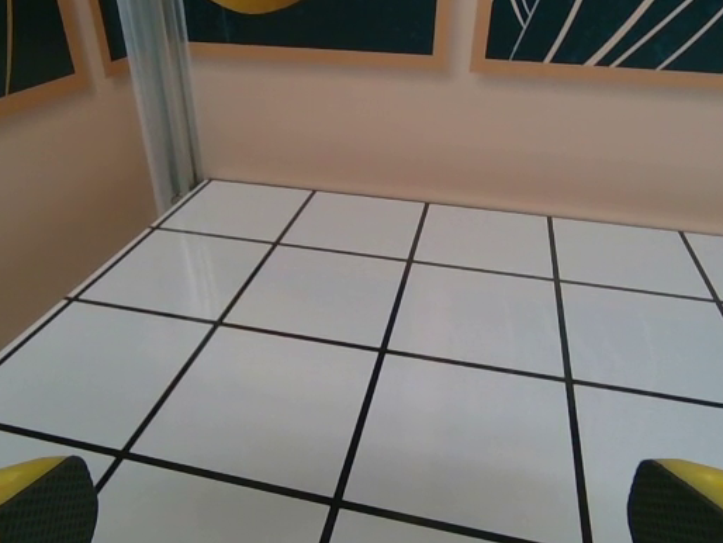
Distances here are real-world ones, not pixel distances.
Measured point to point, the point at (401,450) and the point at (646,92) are 0.34 metres apart.
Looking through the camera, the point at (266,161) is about 0.52 metres away.
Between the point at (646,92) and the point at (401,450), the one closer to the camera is the point at (401,450).
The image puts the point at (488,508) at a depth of 0.23 metres.
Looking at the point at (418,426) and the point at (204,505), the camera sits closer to the point at (204,505).
